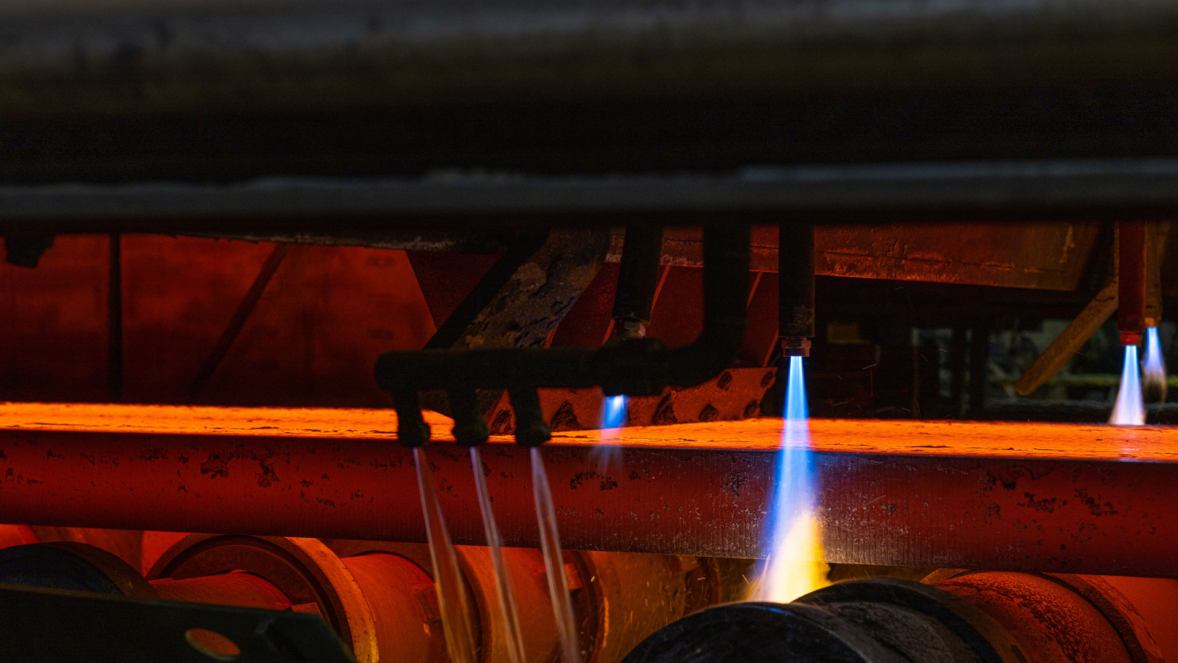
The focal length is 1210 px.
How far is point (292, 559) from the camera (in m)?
1.802
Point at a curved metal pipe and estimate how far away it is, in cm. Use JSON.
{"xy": [590, 363], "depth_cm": 128.2}
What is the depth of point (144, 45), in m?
1.010
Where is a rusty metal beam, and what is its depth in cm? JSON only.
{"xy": [1069, 341], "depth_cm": 252.1}
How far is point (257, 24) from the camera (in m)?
1.006
